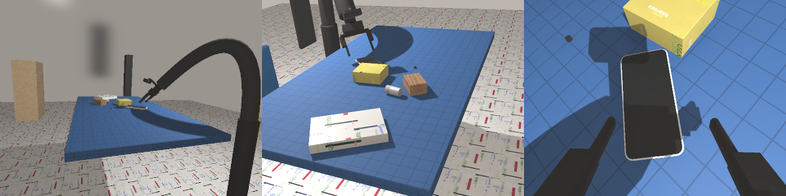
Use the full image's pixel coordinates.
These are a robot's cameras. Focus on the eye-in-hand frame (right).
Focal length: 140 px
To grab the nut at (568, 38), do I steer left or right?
left
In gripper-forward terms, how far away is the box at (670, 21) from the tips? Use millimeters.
86 mm
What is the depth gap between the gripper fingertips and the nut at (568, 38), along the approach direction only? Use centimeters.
14.1 cm
